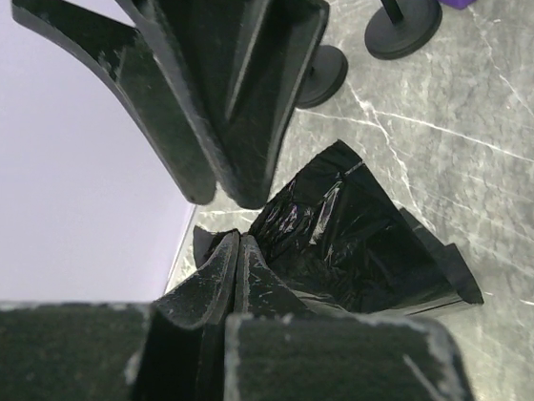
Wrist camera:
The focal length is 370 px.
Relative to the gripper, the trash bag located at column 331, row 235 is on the right.
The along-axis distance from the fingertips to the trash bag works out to 1.3 cm.
